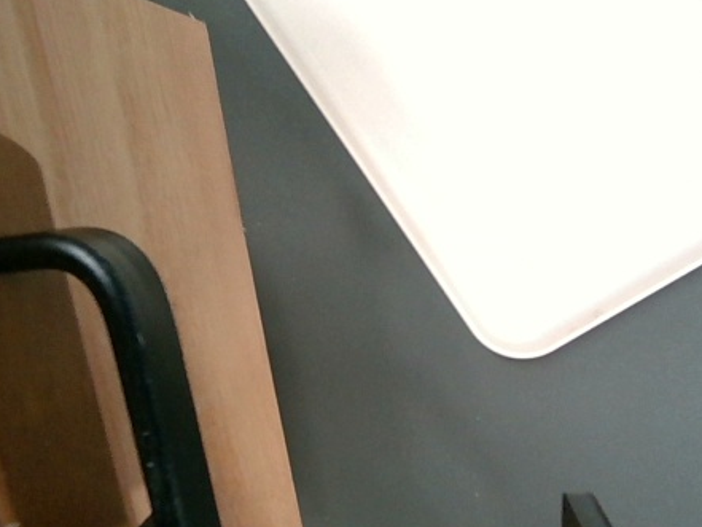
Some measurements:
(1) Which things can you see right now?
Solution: Black handle, wooden panel, white tray-like object, dark grey surface, small black tip
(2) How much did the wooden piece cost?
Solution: I can't tell its price from a photo.
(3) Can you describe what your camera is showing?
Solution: A light wooden piece with a black bar handle is on the left, and a bright white, round-cornered object lies on a dark grey surface at the upper right.
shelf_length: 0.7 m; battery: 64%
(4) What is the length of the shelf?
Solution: 0.7 m
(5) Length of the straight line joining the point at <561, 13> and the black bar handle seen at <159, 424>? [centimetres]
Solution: About 30.5 centimeters.
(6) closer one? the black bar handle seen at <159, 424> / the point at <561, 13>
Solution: The black bar handle seen at <159, 424>.
